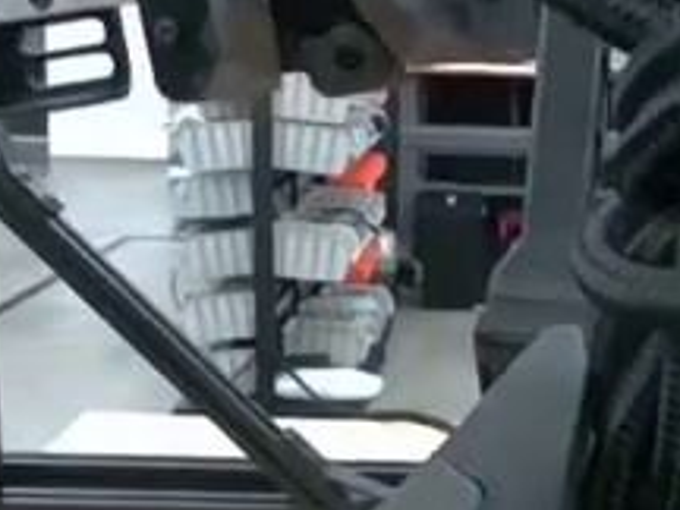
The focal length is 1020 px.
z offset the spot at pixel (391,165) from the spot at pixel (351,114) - 1.26 m
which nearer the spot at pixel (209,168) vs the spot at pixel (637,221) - the spot at pixel (637,221)
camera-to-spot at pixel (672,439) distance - 0.08 m
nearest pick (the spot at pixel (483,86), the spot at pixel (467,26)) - the spot at pixel (467,26)
